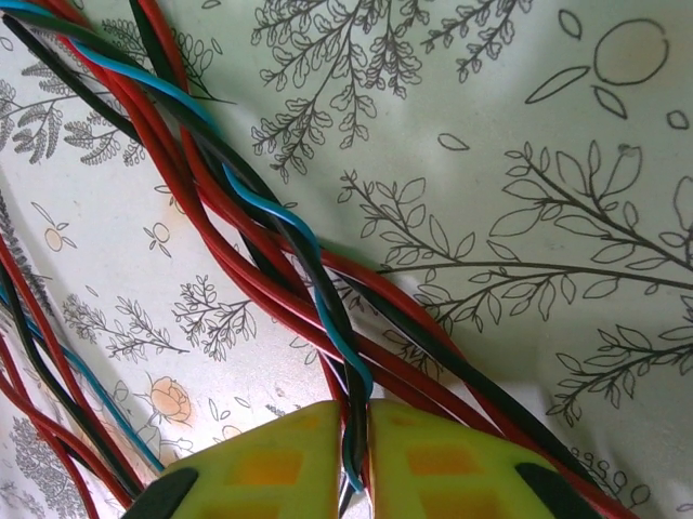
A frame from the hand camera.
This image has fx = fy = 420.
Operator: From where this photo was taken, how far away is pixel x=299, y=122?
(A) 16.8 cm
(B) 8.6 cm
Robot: B
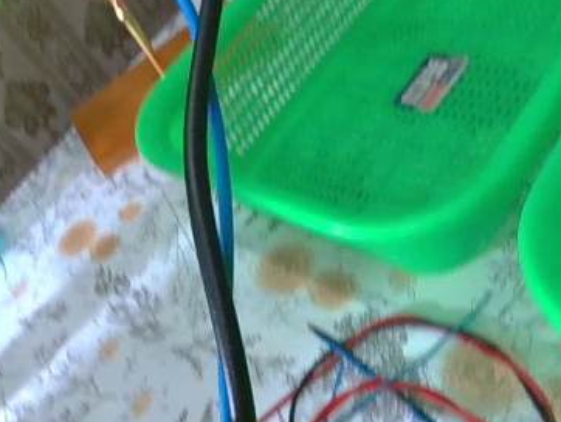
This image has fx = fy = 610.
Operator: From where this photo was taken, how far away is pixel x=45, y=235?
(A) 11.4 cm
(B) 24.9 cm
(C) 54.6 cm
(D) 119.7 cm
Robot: C
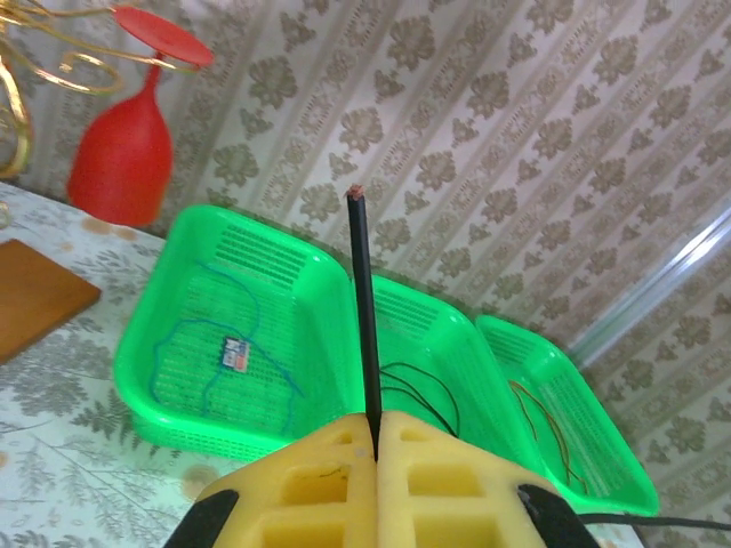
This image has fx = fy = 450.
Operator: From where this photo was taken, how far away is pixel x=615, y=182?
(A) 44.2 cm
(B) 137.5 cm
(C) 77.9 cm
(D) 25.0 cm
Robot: C
